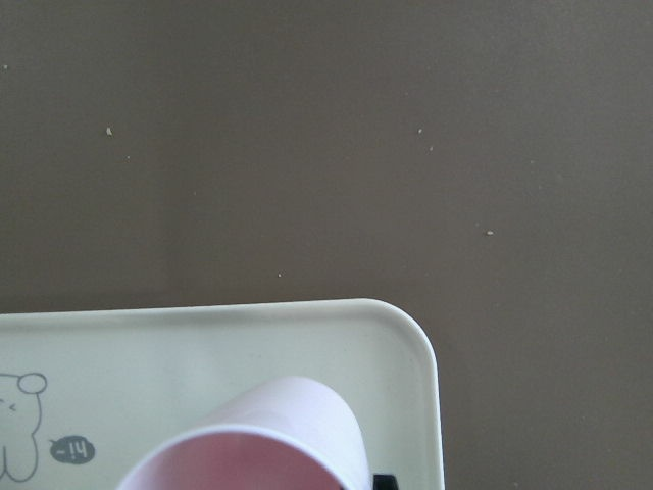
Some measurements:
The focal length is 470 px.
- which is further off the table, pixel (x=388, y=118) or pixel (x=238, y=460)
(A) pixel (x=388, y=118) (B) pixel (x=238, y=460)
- B
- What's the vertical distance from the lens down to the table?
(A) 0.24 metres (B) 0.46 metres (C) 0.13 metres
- A
